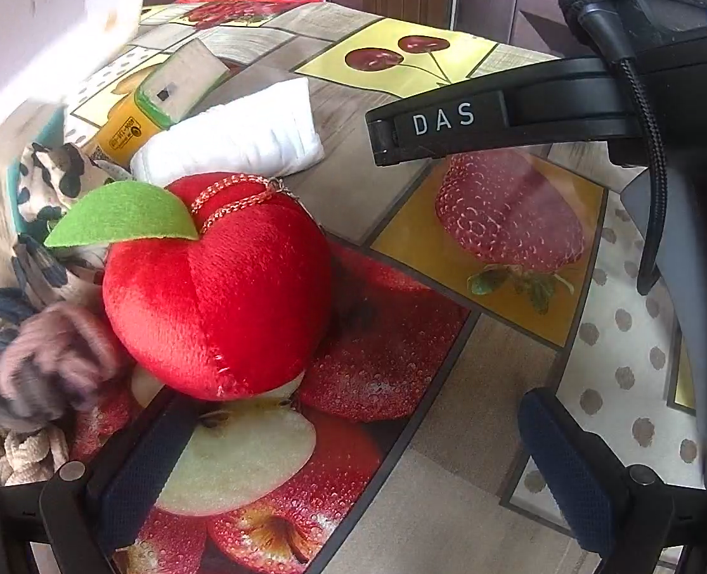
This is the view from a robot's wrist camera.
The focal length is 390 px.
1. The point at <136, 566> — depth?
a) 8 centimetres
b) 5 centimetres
a)
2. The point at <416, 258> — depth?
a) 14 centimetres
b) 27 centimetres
a)
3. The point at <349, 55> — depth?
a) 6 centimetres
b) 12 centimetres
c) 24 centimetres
c)
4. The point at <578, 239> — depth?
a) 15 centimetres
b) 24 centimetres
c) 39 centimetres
a)
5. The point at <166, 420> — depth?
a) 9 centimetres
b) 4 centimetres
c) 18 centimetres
a)
